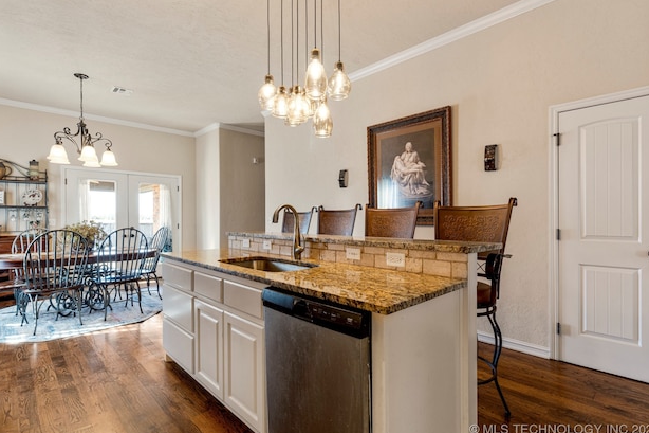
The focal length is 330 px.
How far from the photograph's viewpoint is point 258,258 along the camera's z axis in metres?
2.41

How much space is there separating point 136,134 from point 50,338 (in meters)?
4.02

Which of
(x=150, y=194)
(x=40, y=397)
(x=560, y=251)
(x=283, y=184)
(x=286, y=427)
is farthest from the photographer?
(x=150, y=194)

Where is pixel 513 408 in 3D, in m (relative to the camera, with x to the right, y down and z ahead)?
(1.12, 1.14, 1.99)

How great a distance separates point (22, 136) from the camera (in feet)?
16.3

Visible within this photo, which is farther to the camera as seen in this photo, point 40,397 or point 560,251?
point 560,251

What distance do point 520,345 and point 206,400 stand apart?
252cm

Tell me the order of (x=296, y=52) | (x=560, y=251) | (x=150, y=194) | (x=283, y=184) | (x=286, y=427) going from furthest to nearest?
(x=150, y=194), (x=283, y=184), (x=296, y=52), (x=560, y=251), (x=286, y=427)

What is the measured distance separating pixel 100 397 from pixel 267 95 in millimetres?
2267

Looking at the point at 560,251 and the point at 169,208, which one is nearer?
the point at 560,251

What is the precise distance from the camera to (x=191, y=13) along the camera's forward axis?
2876mm

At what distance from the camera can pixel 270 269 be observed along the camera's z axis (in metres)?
2.42

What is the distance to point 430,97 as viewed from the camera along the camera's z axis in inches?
135

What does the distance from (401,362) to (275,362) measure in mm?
594

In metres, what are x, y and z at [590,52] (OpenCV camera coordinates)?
(1.97, -1.21, 2.49)

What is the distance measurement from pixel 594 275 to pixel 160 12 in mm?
4054

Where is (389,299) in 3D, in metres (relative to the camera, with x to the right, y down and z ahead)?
(0.23, 0.29, 1.16)

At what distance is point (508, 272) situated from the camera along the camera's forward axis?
115 inches

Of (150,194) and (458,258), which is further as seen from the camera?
(150,194)

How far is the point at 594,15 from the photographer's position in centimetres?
246

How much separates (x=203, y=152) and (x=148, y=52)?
10.7ft

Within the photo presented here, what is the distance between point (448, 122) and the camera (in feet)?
10.7

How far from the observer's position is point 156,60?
12.2ft
